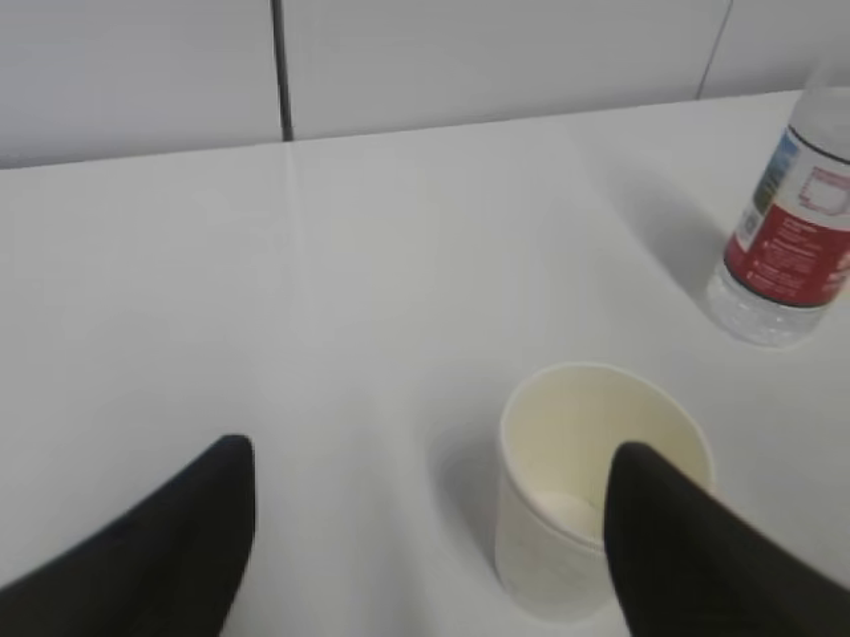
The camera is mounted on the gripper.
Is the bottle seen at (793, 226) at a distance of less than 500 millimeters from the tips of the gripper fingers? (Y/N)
Y
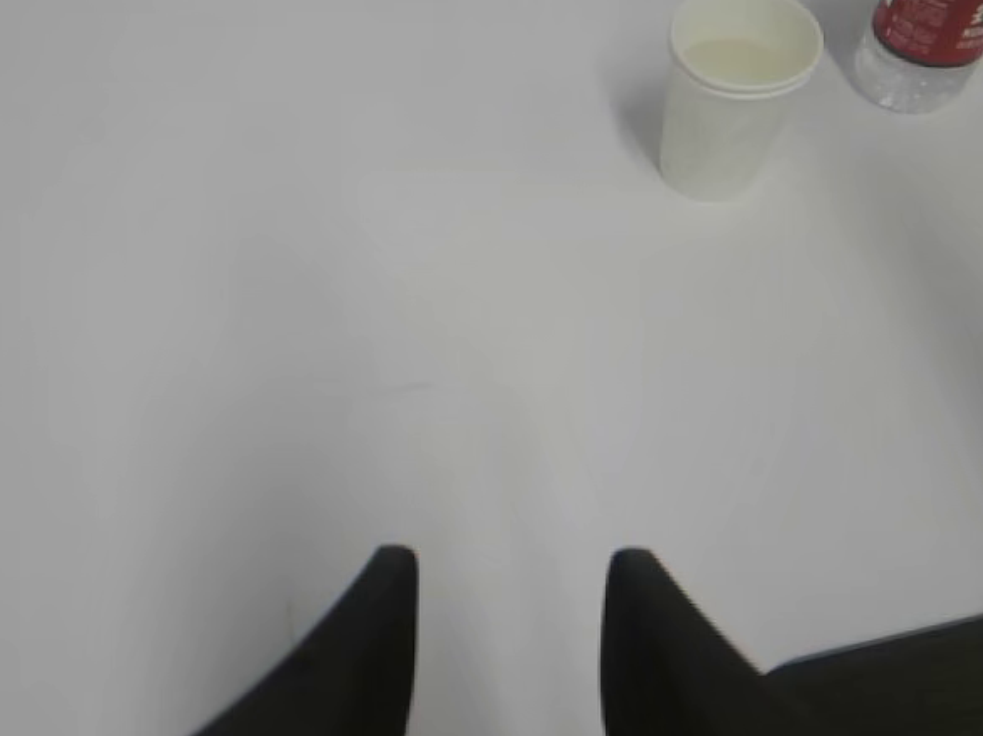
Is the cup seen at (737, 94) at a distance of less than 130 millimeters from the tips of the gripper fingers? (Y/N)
N
